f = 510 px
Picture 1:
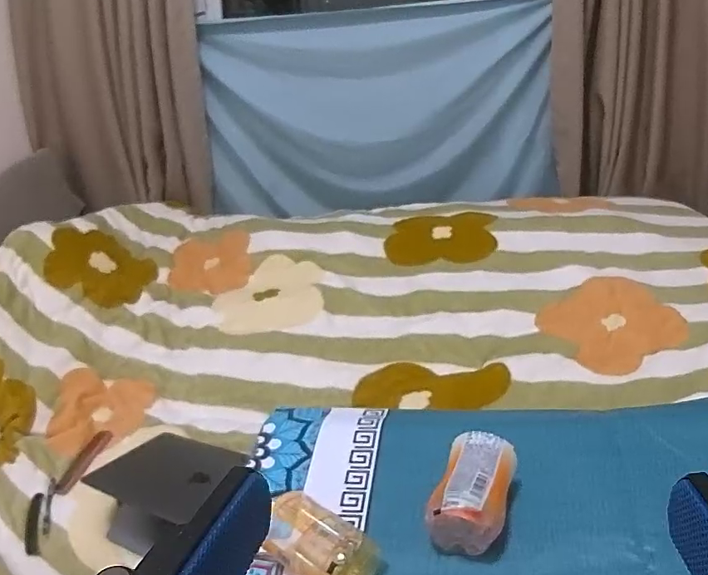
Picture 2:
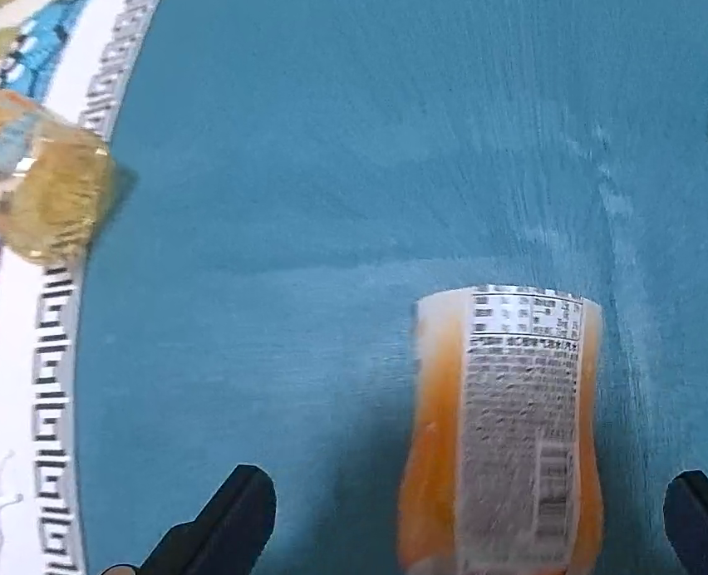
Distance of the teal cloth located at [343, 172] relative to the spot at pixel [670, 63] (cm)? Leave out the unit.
17
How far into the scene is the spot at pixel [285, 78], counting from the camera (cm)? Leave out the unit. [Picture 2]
23
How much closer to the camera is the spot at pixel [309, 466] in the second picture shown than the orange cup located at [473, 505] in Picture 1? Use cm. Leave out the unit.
16
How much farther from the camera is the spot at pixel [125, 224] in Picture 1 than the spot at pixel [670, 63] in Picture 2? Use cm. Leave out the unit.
117
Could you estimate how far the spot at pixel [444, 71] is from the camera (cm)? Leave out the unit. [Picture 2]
21
